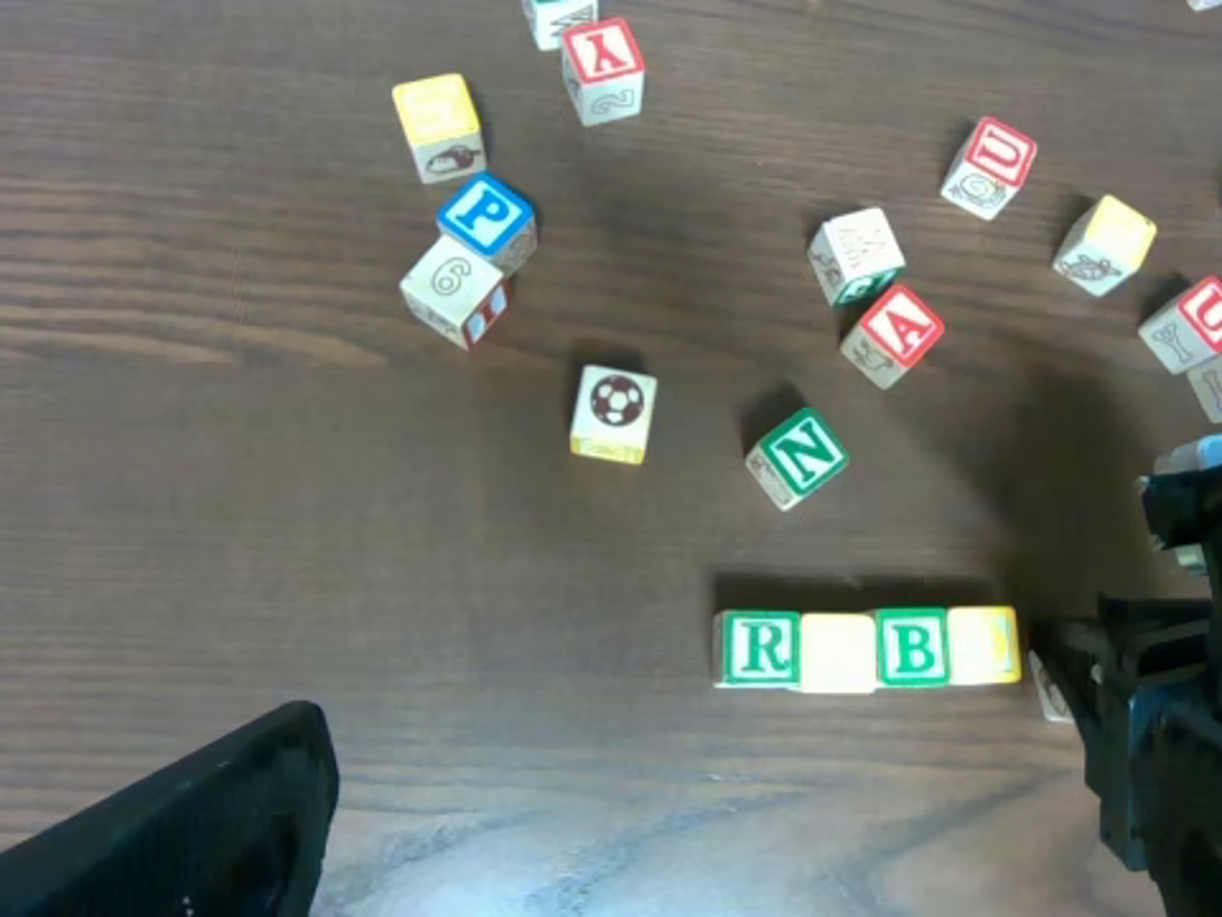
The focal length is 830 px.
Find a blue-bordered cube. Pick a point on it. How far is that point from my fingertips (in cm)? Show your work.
Where the fingertips would meet: at (716, 752), depth ~ 9.5 cm
Blue-bordered cube: at (484, 215), depth ~ 33.9 cm
Forward = object depth - fingertip depth = 33.9 - 9.5 = 24.4 cm
Right of the fingertips ~ -9.8 cm
Down from the fingertips ~ -13.4 cm
Distance = sqrt(forward**2 + right**2 + down**2) = sqrt(24.4**2 + (-9.8)**2 + (-13.4)**2) = 29.5 cm
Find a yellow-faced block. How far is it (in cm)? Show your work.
Position in the image: (983, 635)
Edge pixels: (983, 607), (983, 683)
Size in the image = 683 - 607 = 76 px
Real size ~ 3.0 cm
Depth = focal length * real size / size in the image = 830 * 3.0 / 76 = 32.8 cm
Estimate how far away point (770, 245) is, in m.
0.392
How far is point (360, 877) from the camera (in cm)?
30.2
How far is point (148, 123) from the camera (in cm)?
35.8
